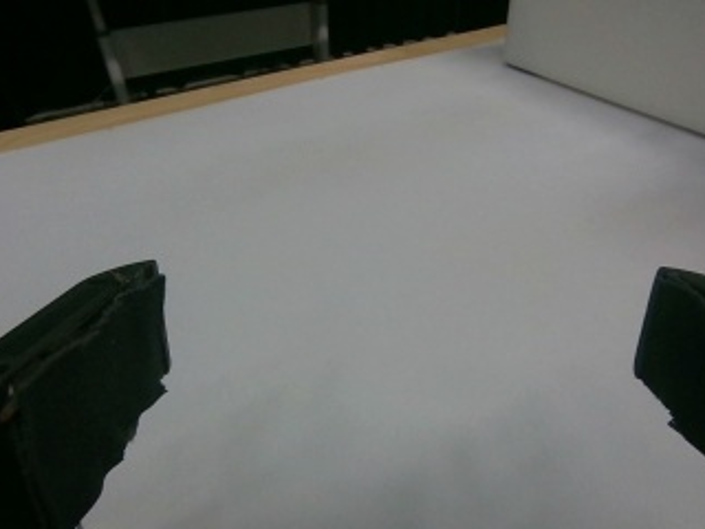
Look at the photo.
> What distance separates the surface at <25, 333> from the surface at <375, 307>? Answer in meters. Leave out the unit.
0.170
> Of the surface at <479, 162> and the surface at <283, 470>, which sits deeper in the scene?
surface at <479, 162>
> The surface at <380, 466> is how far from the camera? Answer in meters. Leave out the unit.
0.167
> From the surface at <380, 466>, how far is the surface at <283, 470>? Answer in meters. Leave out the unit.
0.034
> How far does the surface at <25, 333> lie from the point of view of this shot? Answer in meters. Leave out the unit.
0.066
